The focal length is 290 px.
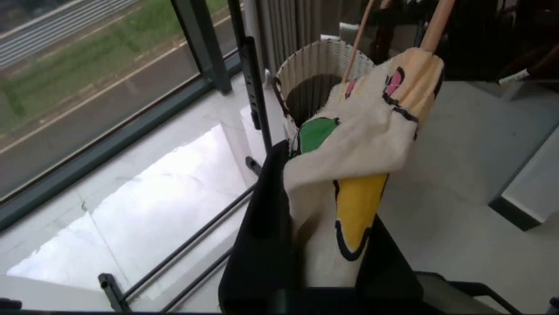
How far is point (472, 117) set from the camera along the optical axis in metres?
1.24

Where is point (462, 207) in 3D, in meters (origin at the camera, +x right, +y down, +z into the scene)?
(0.701, 0.190, 1.060)

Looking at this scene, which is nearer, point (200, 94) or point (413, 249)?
point (413, 249)

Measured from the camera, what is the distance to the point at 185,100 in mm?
1347

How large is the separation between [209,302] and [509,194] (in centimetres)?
112.4

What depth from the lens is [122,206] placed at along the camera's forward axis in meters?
1.16

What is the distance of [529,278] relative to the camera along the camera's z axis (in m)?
0.94

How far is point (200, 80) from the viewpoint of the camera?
4.584ft

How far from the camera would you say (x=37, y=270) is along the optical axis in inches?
41.72

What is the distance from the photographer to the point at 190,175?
47.42 inches

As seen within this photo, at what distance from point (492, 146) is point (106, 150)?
1.63 meters

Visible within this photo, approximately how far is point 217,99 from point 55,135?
67.7 cm

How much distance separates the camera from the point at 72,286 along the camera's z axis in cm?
102.4

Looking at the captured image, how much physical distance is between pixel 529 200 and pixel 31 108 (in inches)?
70.06

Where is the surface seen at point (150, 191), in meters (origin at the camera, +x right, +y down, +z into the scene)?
(-0.520, 0.140, 1.181)

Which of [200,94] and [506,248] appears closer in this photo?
[506,248]

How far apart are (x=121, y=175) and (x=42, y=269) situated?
43.6 cm

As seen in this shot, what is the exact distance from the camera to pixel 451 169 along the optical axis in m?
1.14

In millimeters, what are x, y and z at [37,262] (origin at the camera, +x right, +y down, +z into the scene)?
(-905, 401, 1074)

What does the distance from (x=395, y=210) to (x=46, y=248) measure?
134.7 cm
